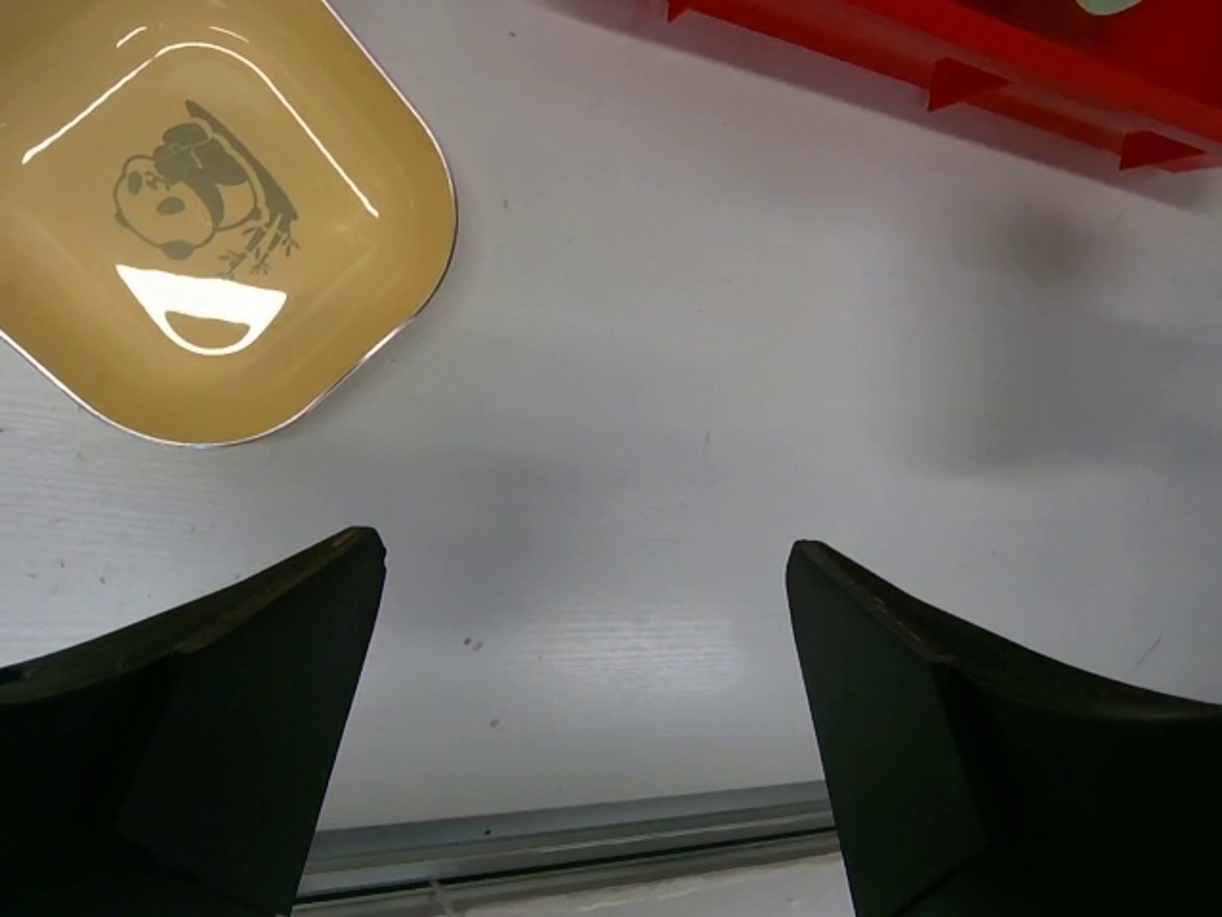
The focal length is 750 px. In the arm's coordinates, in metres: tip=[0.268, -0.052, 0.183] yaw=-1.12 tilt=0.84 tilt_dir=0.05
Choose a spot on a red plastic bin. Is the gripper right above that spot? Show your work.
Red plastic bin: at (1127, 85)
Spot straight below the gripper: (431, 455)
Offset right in the picture ≈ 0.283 m
Offset up in the picture ≈ 0.158 m
Picture right, in the arm's axes = (cos(yaw), sin(yaw)) = (cos(-1.12), sin(-1.12)) = (0.436, -0.900)
Picture up, in the arm's axes = (-sin(yaw), cos(yaw)) = (0.900, 0.436)
Move = offset right · picture right + offset up · picture up = 0.283 · (0.436, -0.900) + 0.158 · (0.900, 0.436) = (0.266, -0.186) m
New position = tip + move = (0.268, -0.052) + (0.266, -0.186) = (0.534, -0.238) m
Length of the move = √(0.266² + (-0.186)²) = 0.325 m
Lined up (within 0.02 m)? 0.325 ≥ 0.02, so no
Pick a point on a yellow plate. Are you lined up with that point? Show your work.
Yellow plate: at (226, 199)
Spot straight below the gripper: (431, 455)
Offset right in the picture ≈ -0.071 m
Offset up in the picture ≈ 0.094 m
Picture right, in the arm's axes = (cos(yaw), sin(yaw)) = (cos(-1.12), sin(-1.12)) = (0.436, -0.900)
Picture up, in the arm's axes = (-sin(yaw), cos(yaw)) = (0.900, 0.436)
Move = offset right · picture right + offset up · picture up = -0.071 · (0.436, -0.900) + 0.094 · (0.900, 0.436) = (0.054, 0.105) m
New position = tip + move = (0.268, -0.052) + (0.054, 0.105) = (0.322, 0.053) m
Length of the move = √(0.054² + 0.105²) = 0.118 m
Lined up (within 0.02 m)? 0.118 ≥ 0.02, so no
